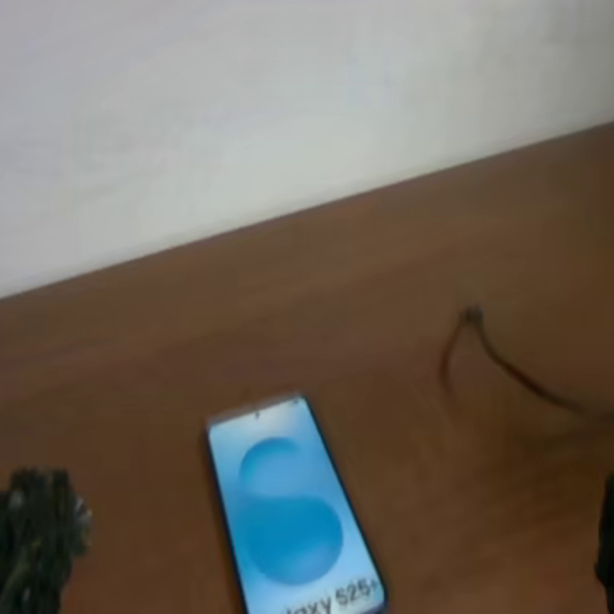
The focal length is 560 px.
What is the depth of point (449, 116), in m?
0.65
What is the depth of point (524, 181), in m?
0.65
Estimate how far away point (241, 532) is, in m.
0.33
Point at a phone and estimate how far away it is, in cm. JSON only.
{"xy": [304, 563], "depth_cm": 31.3}
